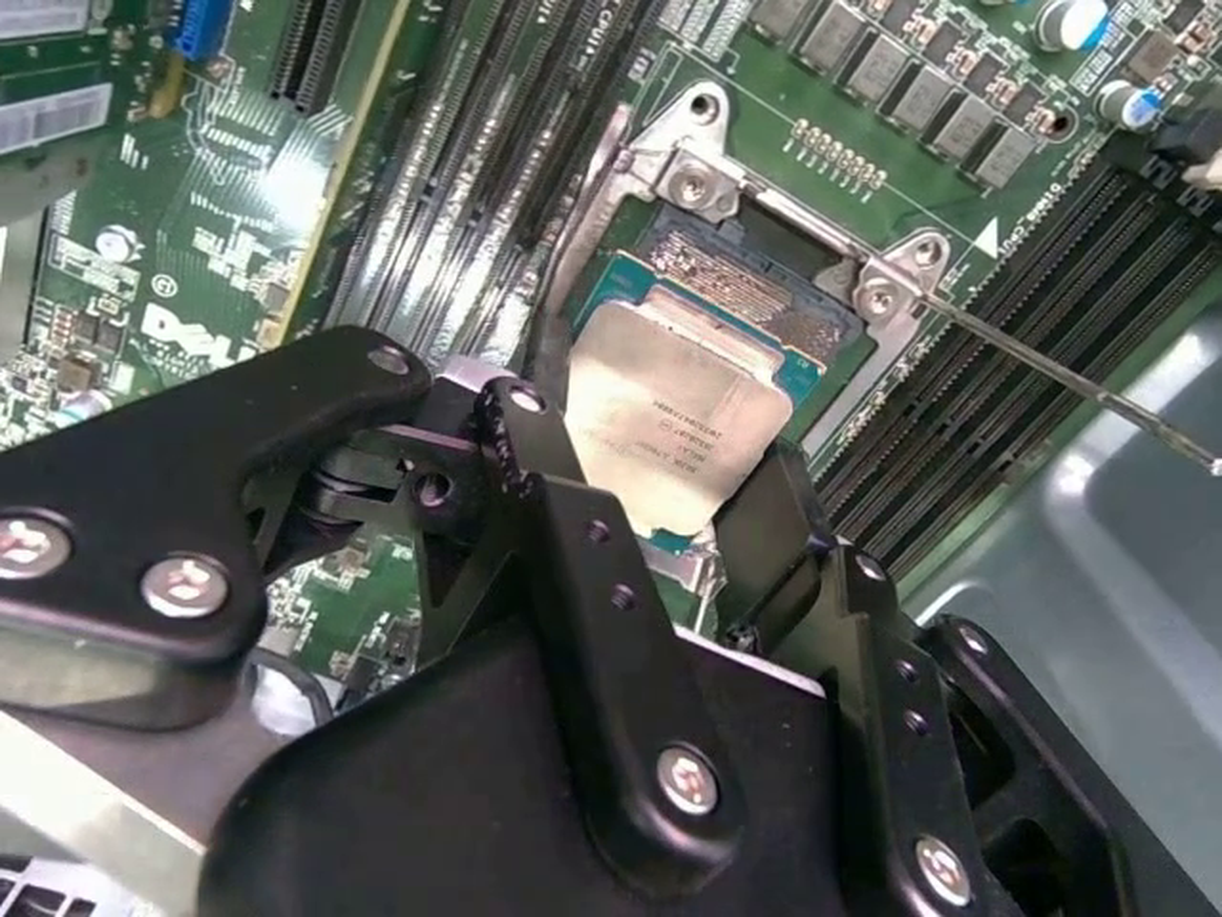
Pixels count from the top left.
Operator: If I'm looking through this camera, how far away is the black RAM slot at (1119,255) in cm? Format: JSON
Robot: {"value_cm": 15.8}
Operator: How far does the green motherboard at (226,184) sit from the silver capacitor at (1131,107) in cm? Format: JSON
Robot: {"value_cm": 17.6}
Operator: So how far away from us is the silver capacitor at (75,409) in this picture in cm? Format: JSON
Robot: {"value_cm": 17.4}
